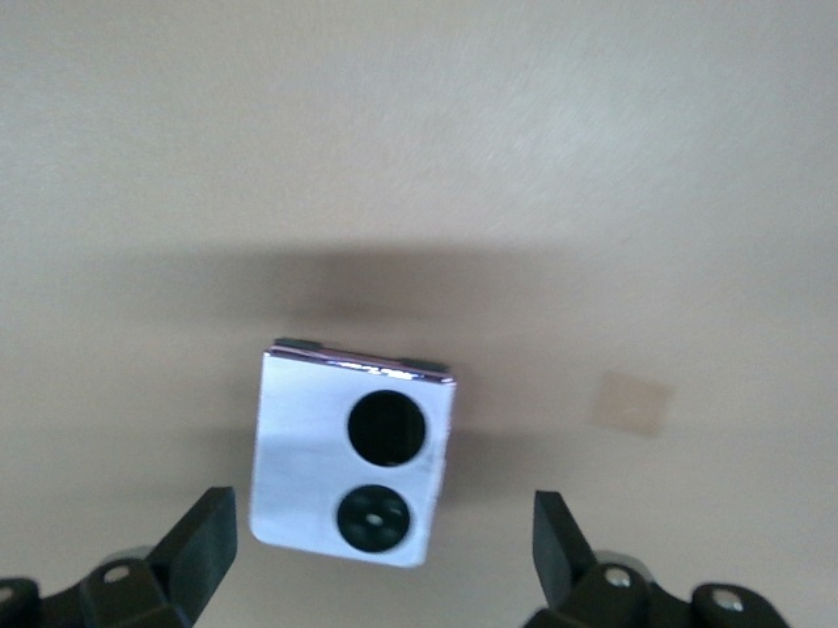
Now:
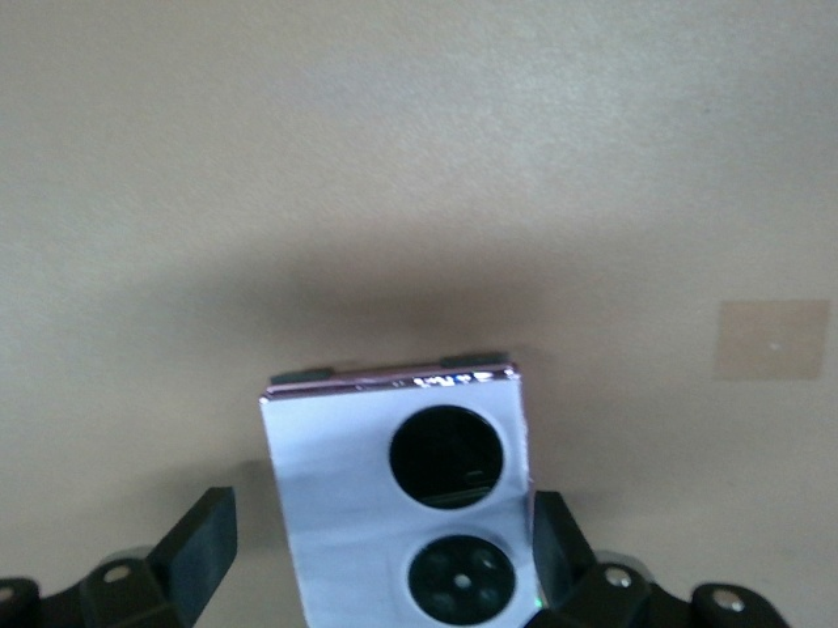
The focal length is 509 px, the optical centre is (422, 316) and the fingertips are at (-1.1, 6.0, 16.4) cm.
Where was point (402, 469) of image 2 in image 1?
[353, 429]
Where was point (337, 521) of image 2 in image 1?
[295, 455]
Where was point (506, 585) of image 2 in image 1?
[402, 528]
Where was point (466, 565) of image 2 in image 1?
[379, 508]
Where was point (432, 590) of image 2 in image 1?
[352, 521]
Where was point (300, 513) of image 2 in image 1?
[270, 443]
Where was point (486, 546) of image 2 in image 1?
[397, 498]
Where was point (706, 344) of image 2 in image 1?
[587, 396]
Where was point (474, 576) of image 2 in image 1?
[383, 517]
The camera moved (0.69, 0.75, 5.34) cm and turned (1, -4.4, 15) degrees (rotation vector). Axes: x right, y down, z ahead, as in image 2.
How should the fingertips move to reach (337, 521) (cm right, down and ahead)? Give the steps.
In image 1: (295, 455)
Lens distortion: small
Corrected for the turn = (295, 455) rotated by (-1, 4.4, -15) degrees = (376, 486)
Shift in x = 376 − 337 = 39 px
Pixels from centre = 376 − 422 = -46 px
Depth = (focal length × move right − pixels from centre × move ahead) ÷ shift = (509 × 0.69 − (-46) × 5.34) ÷ 39 = (351.21 − (-245.64)) ÷ 39 = 596.85 ÷ 39 = 15.3 cm
Right of the camera = (x − centre x) × depth ÷ focal length = (337 − 422) × 15.3 ÷ 509 = -2.6 cm
Down from the camera = (y − centre y) × depth ÷ focal length = (521 − 316) × 15.3 ÷ 509 = 6.2 cm
From the fingertips = (right, down, depth) − fingertips = (-2.6, 6.2, 15.3) − (-1.1, 6.0, 16.4) = (-1.5, 0.2, -1.1) cm
Is that point where the fingertips would close? yes
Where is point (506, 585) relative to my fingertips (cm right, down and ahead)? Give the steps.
In image 1: (402, 528)
Lens distortion: small
Corrected for the turn = (402, 528) rotated by (-1, 4.4, -15) degrees = (498, 532)
Shift in y = 532 − 585 = -53 px
Pixels from centre = 532 − 316 = 216 px
Depth = (focal length × move down − pixels from centre × move ahead) ÷ shift = (509 × 0.75 − 216 × 5.34) ÷ (-53) = (381.75 − 1153.44) ÷ (-53) = -771.69 ÷ (-53) = 14.6 cm
Right of the camera = (x − centre x) × depth ÷ focal length = (506 − 422) × 14.6 ÷ 509 = 2.4 cm
Down from the camera = (y − centre y) × depth ÷ focal length = (585 − 316) × 14.6 ÷ 509 = 7.7 cm
From the fingertips = (right, down, depth) − fingertips = (2.4, 7.7, 14.6) − (-1.1, 6.0, 16.4) = (3.5, 1.7, -1.8) cm
Is that point where the fingertips would close? maybe
